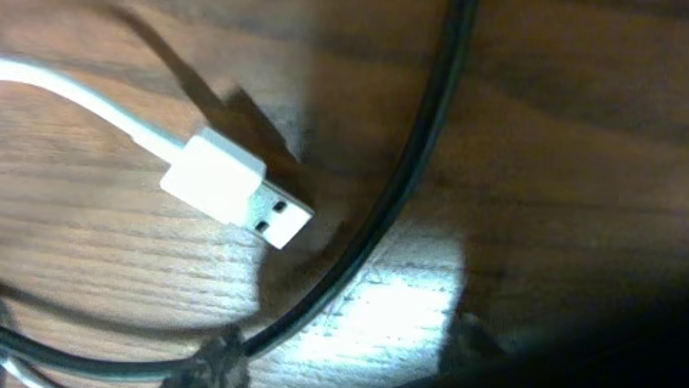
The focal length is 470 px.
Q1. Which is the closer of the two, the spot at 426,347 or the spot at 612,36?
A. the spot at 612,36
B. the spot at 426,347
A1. A.

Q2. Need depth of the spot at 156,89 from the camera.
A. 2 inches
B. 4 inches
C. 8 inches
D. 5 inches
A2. B.

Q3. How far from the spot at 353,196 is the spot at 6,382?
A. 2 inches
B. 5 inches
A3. B.

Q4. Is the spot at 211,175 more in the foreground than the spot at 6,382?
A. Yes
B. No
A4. A.

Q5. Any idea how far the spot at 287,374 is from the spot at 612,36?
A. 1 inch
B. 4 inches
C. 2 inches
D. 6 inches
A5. B.

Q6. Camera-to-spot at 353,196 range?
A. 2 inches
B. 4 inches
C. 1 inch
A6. B.

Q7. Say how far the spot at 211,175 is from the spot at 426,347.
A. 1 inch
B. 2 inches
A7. B.

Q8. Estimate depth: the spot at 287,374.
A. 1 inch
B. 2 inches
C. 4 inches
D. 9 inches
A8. C.

